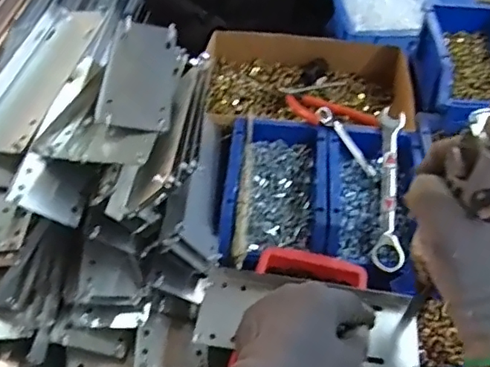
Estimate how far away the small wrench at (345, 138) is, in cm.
58.6
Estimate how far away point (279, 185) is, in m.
0.53
